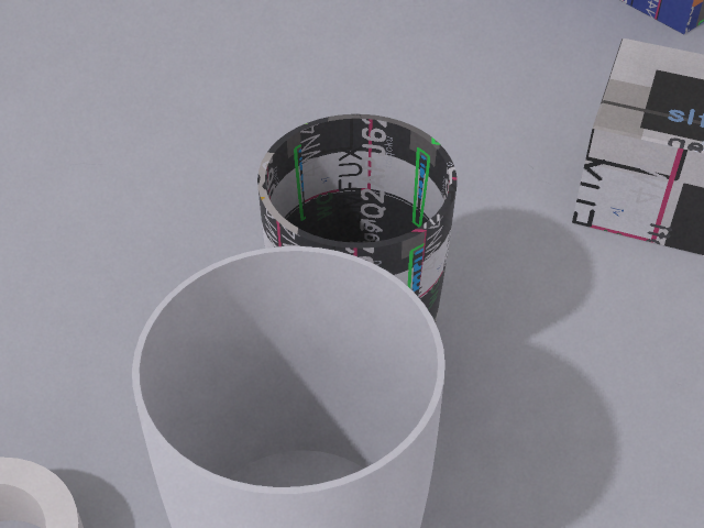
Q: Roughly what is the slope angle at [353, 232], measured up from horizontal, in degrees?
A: 87
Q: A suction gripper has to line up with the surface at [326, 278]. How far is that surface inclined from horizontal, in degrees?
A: 90
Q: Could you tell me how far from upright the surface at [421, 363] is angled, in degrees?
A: 0
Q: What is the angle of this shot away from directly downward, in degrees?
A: 43
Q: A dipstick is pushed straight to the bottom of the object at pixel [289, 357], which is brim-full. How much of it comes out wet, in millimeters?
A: 78
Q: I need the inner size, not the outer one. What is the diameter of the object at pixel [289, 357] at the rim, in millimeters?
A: 64
